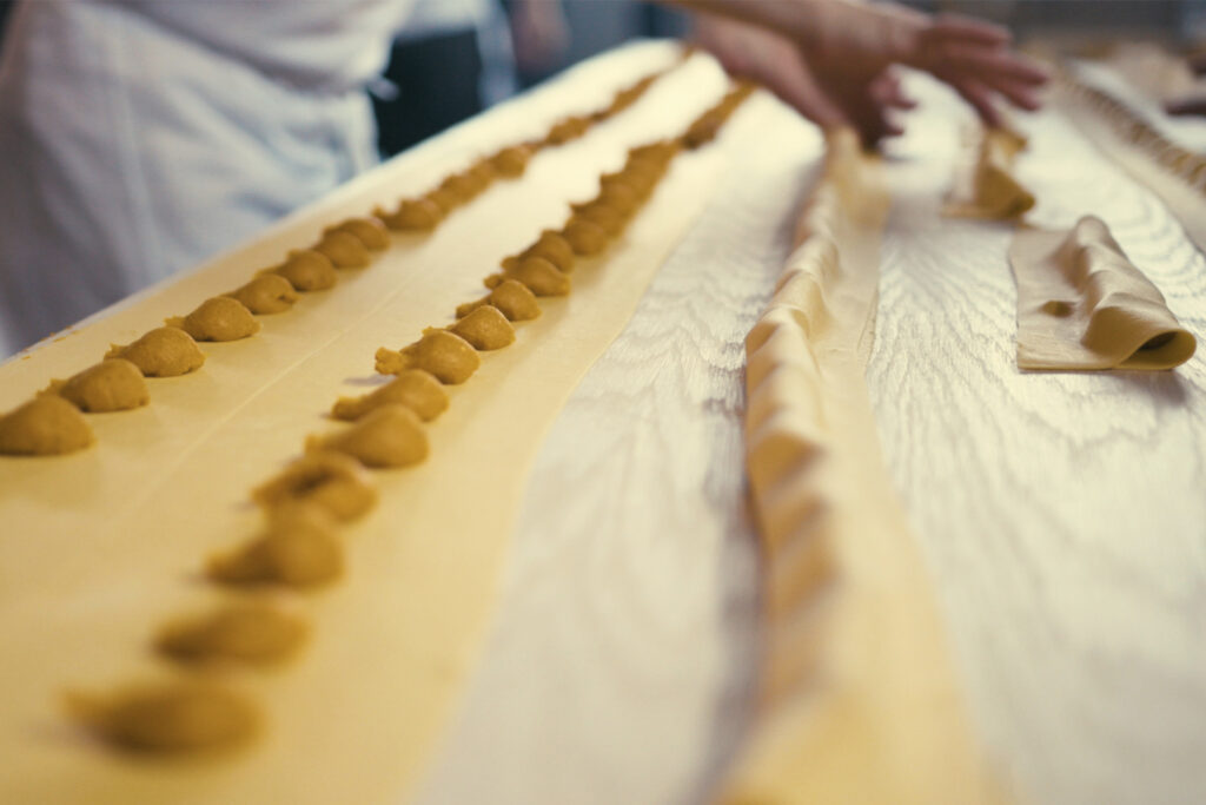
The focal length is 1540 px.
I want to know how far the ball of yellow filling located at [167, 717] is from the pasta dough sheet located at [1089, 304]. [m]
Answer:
~0.304m
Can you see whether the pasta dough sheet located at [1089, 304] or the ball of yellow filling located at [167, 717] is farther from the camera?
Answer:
the pasta dough sheet
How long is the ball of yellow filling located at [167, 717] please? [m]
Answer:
~0.039m
